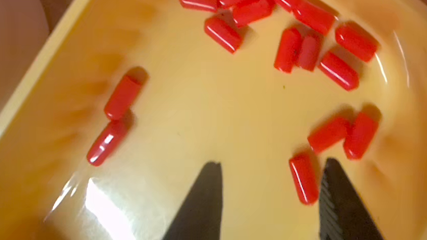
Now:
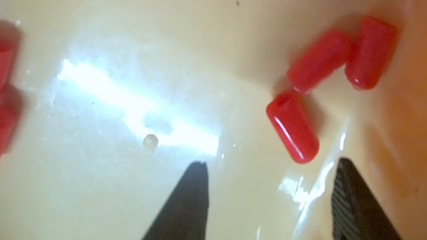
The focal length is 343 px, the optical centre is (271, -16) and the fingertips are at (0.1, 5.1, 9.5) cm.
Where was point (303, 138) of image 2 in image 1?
[309, 186]
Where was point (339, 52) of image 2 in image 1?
[341, 130]
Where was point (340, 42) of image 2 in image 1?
[342, 123]
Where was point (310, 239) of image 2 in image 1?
out of view
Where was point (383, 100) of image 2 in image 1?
[365, 169]
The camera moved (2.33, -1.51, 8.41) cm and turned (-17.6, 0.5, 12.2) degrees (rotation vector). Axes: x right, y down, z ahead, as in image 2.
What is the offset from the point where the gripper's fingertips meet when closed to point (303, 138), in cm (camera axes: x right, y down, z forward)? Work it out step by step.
Same point in image 1: (309, 186)
Lens distortion: small, but non-square pixels can throw off triangulation
Estimated depth: about 12.2 cm
Right of the camera: about 1.1 cm
Down from the camera: about 5.1 cm
From the fingertips = (right, down, depth) - fingertips = (1.1, 5.1, 12.2) - (0.1, 5.1, 9.5) = (1.0, 0.0, 2.7) cm
Would the fingertips close on that exact spot? no
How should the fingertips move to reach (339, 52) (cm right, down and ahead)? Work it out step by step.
Same point in image 1: (341, 130)
Lens distortion: small, but non-square pixels can throw off triangulation
Estimated depth: about 11.7 cm
Right of the camera = (x - centre x) * depth / focal length = (339 - 271) * 11.7 / 343 = 2.3 cm
Down from the camera = (y - centre y) * depth / focal length = (52 - (-16)) * 11.7 / 343 = 2.3 cm
From the fingertips = (right, down, depth) - fingertips = (2.3, 2.3, 11.7) - (0.1, 5.1, 9.5) = (2.2, -2.8, 2.2) cm
Would the fingertips close on that exact spot? no
